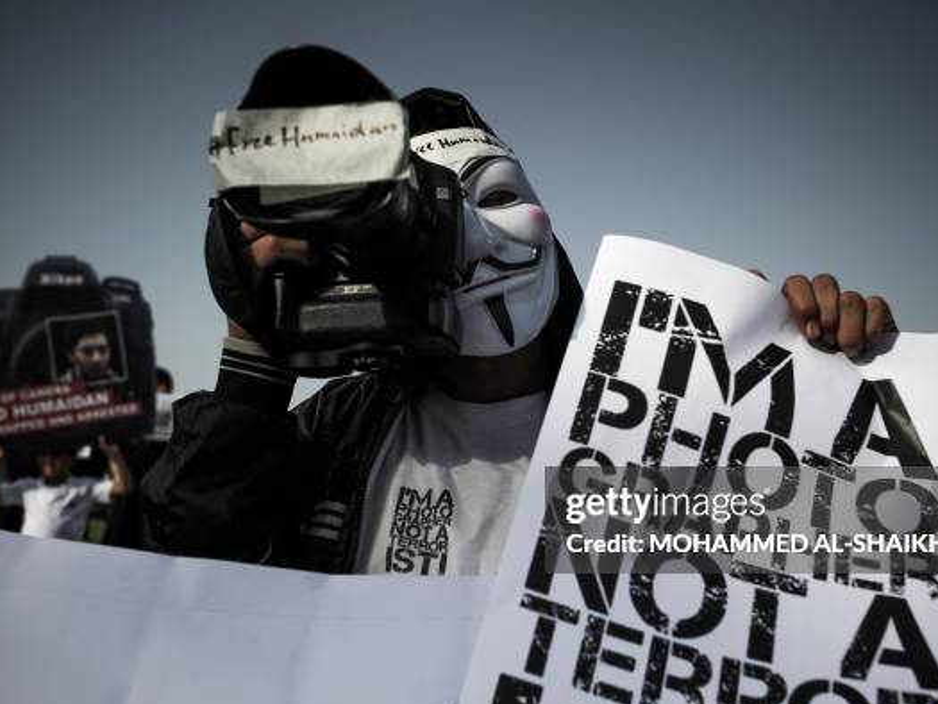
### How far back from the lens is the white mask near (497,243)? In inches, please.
The range from the camera to the white mask near (497,243) is 35.8 in.

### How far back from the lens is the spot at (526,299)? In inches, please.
The range from the camera to the spot at (526,299) is 36.3 in.

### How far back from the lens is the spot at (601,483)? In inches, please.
The range from the camera to the spot at (601,483) is 28.9 in.

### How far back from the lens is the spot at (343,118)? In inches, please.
The range from the camera to the spot at (343,118) is 25.2 in.

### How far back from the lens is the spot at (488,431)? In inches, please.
The range from the camera to the spot at (488,431) is 39.0 in.

